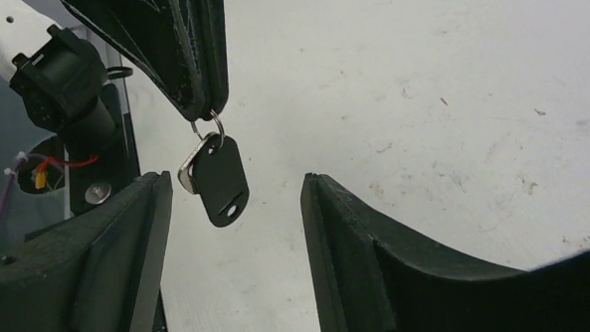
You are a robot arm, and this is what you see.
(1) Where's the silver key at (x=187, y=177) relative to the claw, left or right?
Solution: I'm going with left.
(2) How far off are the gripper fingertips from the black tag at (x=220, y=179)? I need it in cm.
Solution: The fingertips are 1.9 centimeters from the black tag at (x=220, y=179).
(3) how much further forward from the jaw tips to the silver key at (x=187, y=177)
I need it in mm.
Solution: 8 millimeters from the fingertips.
